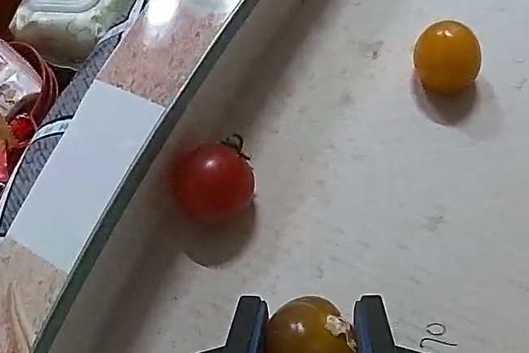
Is the red tomato at pixel (x=212, y=181) narrow enough for the fingers, given they open to 60mm?
Answer: Yes.
The dark yellow tomato at pixel (x=310, y=341): which way does the red tomato at pixel (x=212, y=181) have to move to get there, right or left?
Answer: Right.
Measured from the red tomato at pixel (x=212, y=181), is the dark yellow tomato at pixel (x=310, y=341) up or down in the camera frame?
Answer: Down.
